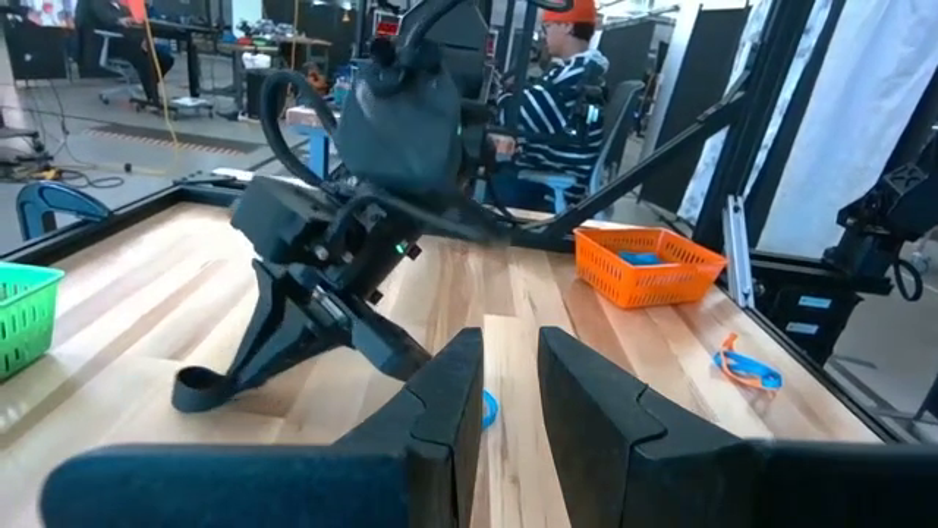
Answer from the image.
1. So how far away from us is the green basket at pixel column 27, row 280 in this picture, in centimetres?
Close to 31.6cm.
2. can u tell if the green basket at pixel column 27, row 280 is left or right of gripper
Hmm, left.
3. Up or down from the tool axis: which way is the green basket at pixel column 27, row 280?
Move down.
